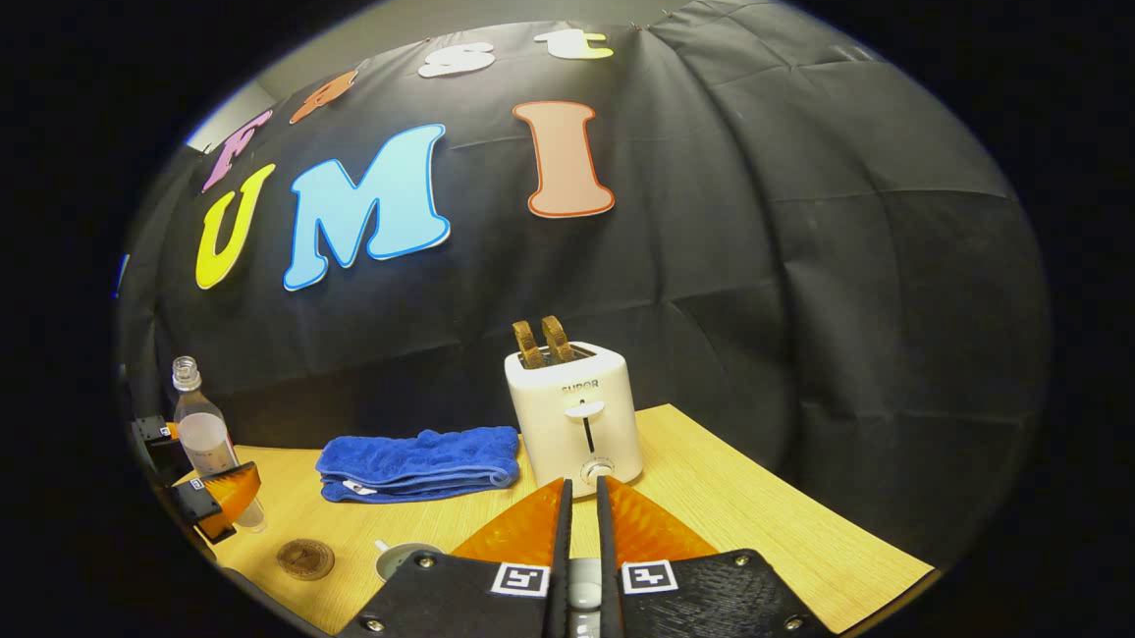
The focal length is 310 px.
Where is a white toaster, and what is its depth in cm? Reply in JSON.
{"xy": [572, 396], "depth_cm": 28.4}
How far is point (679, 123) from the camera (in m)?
0.476
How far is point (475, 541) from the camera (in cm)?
8.3
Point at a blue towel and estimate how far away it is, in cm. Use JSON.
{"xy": [376, 469], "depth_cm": 34.4}
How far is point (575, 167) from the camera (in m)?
0.486
